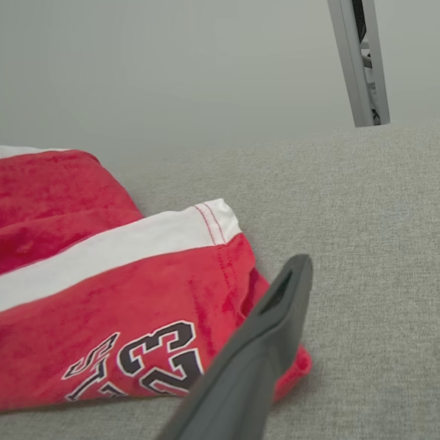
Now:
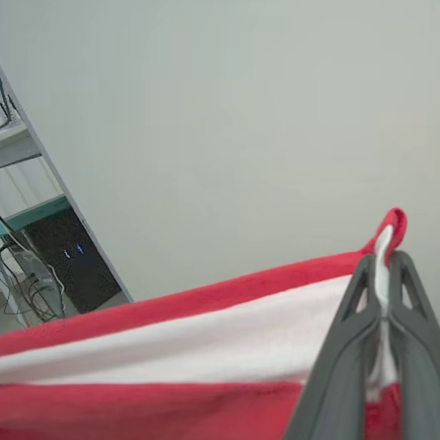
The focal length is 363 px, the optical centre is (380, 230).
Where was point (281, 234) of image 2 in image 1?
[109, 81]
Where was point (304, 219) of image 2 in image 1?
[133, 58]
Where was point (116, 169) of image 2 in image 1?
out of view
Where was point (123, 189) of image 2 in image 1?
out of view
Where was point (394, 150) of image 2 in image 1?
out of view
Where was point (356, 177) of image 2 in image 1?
out of view
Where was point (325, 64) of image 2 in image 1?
out of view
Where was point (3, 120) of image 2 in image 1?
out of view
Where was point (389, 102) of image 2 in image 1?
out of view
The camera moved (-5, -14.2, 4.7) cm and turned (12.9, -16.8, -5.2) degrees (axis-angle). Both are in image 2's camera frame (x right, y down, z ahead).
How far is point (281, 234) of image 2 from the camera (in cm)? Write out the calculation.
Same point in image 1: (109, 81)
Lens distortion: too large to triangulate
Estimated depth ≈ 73.0 cm
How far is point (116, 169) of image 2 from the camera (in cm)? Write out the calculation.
Same point in image 1: out of view, so can't triangulate
Estimated depth ≈ 78.2 cm
